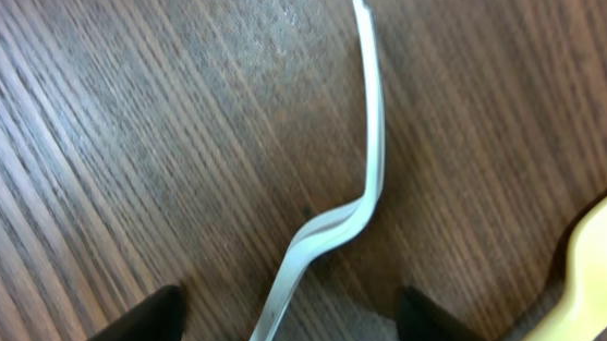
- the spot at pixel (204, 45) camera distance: 9.1 centimetres
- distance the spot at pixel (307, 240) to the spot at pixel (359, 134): 3.1 centimetres
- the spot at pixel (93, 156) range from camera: 9.3 centimetres
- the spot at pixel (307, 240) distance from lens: 9.5 centimetres
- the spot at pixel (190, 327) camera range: 10.0 centimetres
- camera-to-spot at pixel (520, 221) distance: 9.8 centimetres
